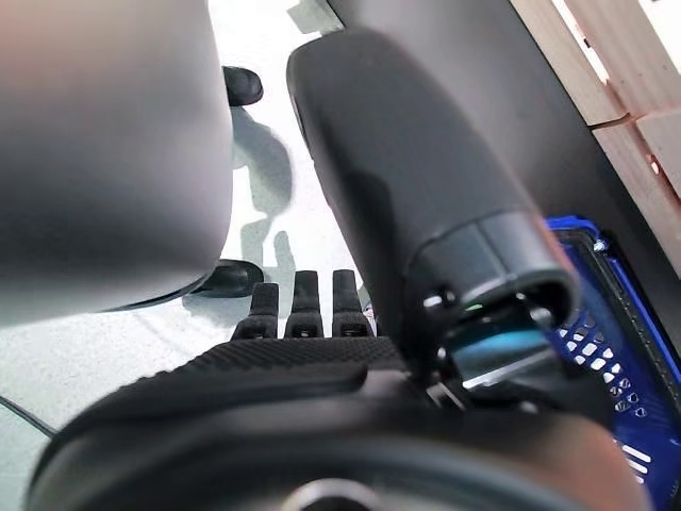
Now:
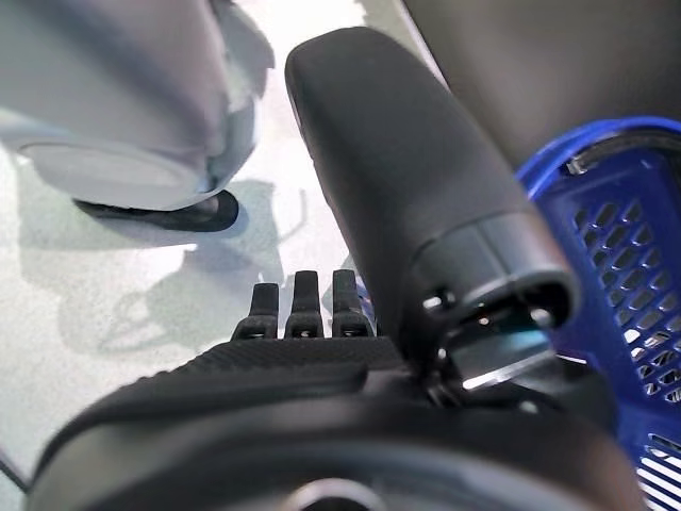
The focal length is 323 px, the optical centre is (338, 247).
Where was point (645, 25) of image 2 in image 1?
[552, 145]
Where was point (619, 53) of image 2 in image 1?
[539, 159]
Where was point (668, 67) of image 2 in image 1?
[572, 175]
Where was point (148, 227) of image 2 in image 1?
[199, 298]
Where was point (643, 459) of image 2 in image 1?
hidden
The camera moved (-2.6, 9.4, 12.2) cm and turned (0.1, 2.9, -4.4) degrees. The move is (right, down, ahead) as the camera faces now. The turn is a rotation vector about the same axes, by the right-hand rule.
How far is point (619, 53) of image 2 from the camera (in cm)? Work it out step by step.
Same point in image 1: (539, 159)
Lens distortion: small
Corrected for the turn = (539, 159) rotated by (-0.1, -2.9, 4.4) degrees = (523, 177)
Shift in y = 177 - 53 = 124 px
Pixels from centre = 177 - 247 = -70 px
Depth = (focal length * move down - pixels from centre * move ahead) / shift = (323 * 9.4 - (-70) * 12.2) / 124 = (3036.2 - (-854)) / 124 = 3890.2 / 124 = 31.4 cm
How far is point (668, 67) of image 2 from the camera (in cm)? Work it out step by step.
Same point in image 1: (572, 175)
Lens distortion: small
Corrected for the turn = (572, 175) rotated by (-0.1, -2.9, 4.4) degrees = (552, 195)
Shift in y = 195 - 67 = 128 px
Pixels from centre = 195 - 247 = -52 px
Depth = (focal length * move down - pixels from centre * move ahead) / shift = (323 * 9.4 - (-52) * 12.2) / 128 = (3036.2 - (-634.4)) / 128 = 3670.6 / 128 = 28.7 cm
